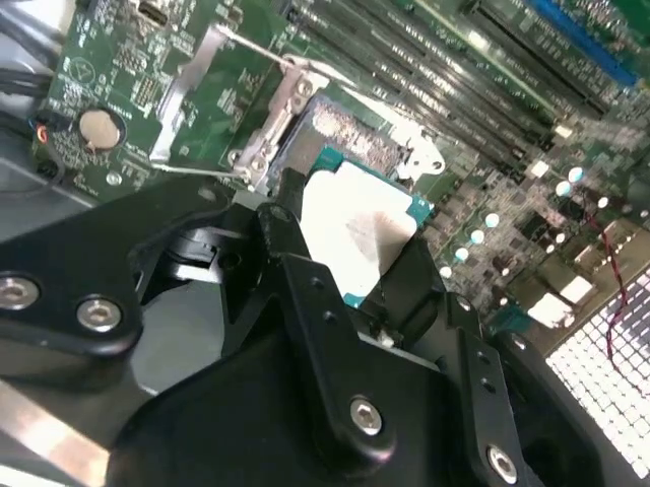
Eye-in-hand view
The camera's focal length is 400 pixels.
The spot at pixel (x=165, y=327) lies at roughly one hundred eighty-seven millimetres from the camera.
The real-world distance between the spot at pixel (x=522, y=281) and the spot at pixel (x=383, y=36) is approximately one hundred sixty-nine millimetres.
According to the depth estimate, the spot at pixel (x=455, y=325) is one hundred twelve millimetres from the camera.
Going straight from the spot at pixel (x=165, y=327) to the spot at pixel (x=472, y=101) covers one hundred ninety millimetres.
